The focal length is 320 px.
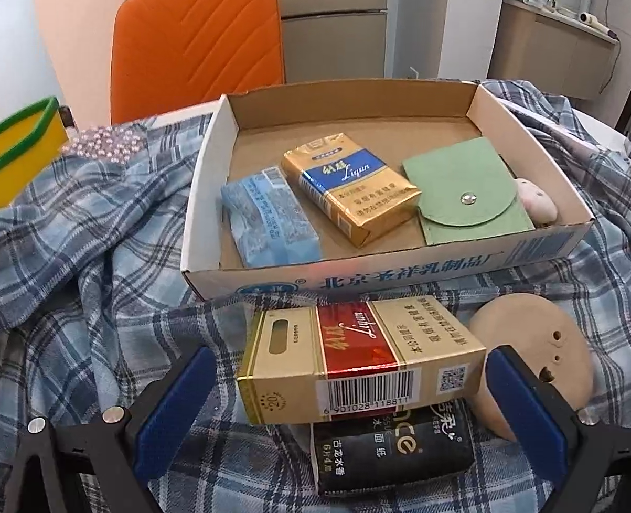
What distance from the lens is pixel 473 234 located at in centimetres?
17.7

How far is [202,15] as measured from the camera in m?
0.401

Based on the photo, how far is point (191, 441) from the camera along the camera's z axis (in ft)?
0.409

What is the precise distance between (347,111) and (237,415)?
0.255 metres

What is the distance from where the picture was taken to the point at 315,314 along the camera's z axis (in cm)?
14.1

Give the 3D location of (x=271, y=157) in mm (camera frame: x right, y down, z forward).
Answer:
(-36, -79, 249)

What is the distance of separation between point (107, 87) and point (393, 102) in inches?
62.16

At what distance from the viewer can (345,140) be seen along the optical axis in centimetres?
22.9

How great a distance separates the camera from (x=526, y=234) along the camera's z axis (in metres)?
0.144

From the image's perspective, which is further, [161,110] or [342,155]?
[161,110]

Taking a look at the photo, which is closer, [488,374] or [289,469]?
[488,374]

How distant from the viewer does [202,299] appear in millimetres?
160

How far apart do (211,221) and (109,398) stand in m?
0.119

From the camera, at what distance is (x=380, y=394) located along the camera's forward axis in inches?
3.99

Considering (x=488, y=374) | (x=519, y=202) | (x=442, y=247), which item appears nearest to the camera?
(x=488, y=374)

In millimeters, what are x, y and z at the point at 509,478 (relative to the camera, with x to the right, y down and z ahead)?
(88, 107, 104)

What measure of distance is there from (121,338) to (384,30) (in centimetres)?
104.1

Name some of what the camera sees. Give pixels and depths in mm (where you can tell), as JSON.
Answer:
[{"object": "black tissue pack", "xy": [391, 449], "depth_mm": 106}, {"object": "plaid shirt", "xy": [62, 297]}, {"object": "gold pack", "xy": [360, 365], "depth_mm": 100}]
